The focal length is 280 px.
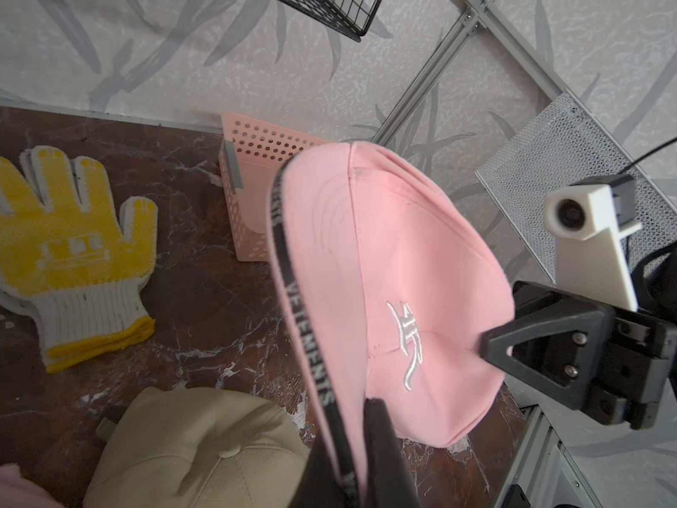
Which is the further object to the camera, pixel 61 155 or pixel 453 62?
pixel 453 62

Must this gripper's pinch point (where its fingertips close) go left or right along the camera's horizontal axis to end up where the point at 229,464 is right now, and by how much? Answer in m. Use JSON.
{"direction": "left", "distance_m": 0.084}

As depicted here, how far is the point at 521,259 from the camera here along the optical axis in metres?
0.611

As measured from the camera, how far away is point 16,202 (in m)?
0.303

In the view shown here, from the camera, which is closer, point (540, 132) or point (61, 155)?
point (61, 155)

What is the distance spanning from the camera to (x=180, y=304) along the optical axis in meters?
0.349

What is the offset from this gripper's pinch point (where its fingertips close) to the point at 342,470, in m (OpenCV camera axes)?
(-0.005, -0.009, -0.037)

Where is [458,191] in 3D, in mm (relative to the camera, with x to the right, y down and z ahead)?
(297, -143, 688)

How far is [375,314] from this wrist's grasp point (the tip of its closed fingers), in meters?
0.063

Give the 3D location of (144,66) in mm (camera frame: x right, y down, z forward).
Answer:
(-276, -251, 423)

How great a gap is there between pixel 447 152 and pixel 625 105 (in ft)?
1.054

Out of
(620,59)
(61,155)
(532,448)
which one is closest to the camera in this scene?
(61,155)

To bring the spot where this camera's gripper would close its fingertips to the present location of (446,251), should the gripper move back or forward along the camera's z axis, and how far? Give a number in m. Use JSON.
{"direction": "forward", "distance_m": 0.075}

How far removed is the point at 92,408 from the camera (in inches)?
10.58

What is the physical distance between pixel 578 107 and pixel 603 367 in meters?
0.495

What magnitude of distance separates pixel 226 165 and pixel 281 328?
222mm

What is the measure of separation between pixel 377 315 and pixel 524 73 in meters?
0.655

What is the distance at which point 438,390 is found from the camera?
0.585 ft

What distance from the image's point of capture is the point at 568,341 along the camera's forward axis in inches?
6.97

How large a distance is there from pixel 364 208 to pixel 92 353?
29.8cm

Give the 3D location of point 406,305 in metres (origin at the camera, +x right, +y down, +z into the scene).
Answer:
(0.042, 0.029, 0.172)

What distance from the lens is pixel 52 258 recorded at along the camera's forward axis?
0.297 m

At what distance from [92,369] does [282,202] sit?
1.053 feet

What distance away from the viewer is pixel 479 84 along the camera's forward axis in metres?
0.619

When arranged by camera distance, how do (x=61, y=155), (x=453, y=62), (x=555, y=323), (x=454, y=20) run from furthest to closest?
1. (x=453, y=62)
2. (x=454, y=20)
3. (x=61, y=155)
4. (x=555, y=323)

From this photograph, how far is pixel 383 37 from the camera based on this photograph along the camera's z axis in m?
0.567

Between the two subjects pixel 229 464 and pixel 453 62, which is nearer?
pixel 229 464
